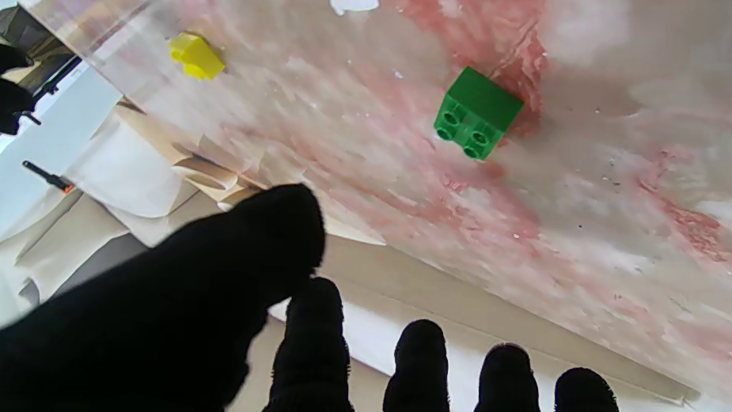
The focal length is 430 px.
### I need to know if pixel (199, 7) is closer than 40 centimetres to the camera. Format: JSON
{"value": true}

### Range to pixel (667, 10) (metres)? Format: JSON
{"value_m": 0.124}

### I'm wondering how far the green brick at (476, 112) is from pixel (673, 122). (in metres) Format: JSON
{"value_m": 0.074}

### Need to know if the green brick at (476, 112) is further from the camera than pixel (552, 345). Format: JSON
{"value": false}

